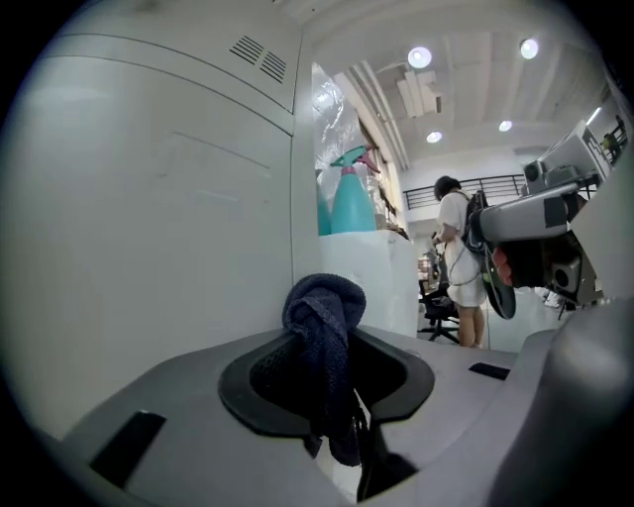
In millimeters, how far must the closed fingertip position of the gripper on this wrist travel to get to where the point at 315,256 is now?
56

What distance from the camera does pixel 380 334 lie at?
89 millimetres

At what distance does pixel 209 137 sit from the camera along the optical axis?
0.06 meters

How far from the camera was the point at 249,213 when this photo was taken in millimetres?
87

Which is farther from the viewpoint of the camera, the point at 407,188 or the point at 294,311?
the point at 407,188

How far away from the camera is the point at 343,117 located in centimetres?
42.2

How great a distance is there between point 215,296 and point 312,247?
0.09m

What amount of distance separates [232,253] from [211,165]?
0.174 ft

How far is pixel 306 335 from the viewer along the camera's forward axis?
91mm

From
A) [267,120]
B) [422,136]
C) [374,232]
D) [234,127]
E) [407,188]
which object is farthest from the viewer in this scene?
[407,188]

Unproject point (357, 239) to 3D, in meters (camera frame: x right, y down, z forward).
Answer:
(0.039, -0.014, 0.151)

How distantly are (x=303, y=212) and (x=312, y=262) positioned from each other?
45mm

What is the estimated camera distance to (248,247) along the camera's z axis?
86 millimetres

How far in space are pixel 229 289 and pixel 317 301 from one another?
5.4 centimetres

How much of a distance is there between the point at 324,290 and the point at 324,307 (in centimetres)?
1.4

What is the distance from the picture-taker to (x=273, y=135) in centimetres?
10.2

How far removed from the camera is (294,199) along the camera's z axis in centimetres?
11.8

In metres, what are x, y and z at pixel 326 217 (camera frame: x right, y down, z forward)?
(0.013, -0.069, 0.284)

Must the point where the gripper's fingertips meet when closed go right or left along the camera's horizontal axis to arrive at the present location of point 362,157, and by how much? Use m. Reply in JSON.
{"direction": "right", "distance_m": 0.079}

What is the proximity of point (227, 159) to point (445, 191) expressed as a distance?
5.009 feet

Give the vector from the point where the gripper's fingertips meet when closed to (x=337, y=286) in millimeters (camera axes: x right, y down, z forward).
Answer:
(4, -30, -8)

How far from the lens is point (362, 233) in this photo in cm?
14.9

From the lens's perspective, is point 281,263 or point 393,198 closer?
point 281,263

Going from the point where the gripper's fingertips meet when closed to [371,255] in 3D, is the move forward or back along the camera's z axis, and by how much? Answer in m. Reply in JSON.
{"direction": "forward", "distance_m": 0.032}

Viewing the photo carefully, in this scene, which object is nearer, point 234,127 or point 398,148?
point 234,127

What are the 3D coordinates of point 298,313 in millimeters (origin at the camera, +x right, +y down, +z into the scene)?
(-14, 40, 94)

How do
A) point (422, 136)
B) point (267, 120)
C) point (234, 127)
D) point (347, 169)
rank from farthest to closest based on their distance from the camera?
point (422, 136)
point (347, 169)
point (267, 120)
point (234, 127)
